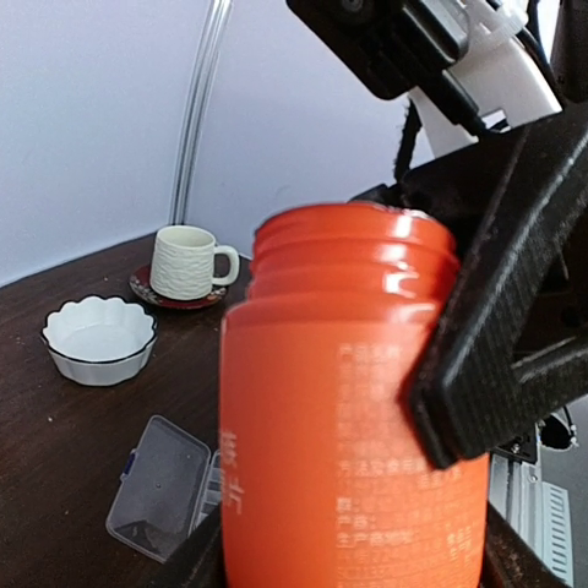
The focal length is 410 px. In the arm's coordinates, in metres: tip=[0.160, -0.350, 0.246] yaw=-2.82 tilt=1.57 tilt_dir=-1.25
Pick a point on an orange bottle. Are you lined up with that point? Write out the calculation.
Orange bottle: pixel (336, 502)
Going straight down, the gripper lands at: (353, 520)
Offset right in the picture ≈ -0.012 m
Offset up in the picture ≈ -0.024 m (as if seen from straight overhead; perspective puts the point's pixel above the landing spot)
Picture right, in the arm's axes = (cos(yaw), sin(yaw)) = (cos(-2.82), sin(-2.82)) = (-0.949, -0.316)
Picture up, in the arm's axes = (-sin(yaw), cos(yaw)) = (0.316, -0.949)
Move = offset right * picture right + offset up * picture up = -0.012 * (-0.949, -0.316) + (-0.024) * (0.316, -0.949) = (0.004, 0.027) m
Target = tip + move = (0.160, -0.350) + (0.004, 0.027) = (0.164, -0.323) m
Distance to move = sqrt(0.004^2 + 0.027^2) = 0.027 m
Lined up (within 0.02 m)? 0.027 >= 0.02, so no
